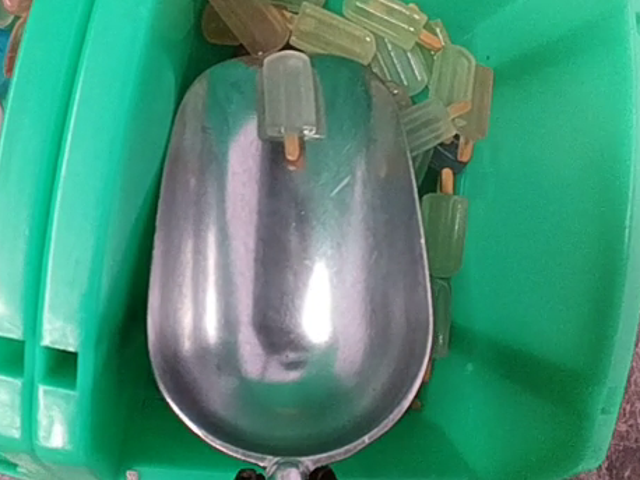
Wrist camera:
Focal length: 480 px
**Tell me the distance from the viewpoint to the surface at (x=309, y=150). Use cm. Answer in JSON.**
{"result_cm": 11.5}

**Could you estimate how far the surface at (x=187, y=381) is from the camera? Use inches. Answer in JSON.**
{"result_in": 3.6}

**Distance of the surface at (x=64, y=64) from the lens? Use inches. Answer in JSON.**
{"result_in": 2.7}

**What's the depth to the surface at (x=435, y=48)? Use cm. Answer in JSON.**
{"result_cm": 14.6}

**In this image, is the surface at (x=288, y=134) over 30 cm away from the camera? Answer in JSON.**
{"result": false}

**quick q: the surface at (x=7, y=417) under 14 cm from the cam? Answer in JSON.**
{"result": true}

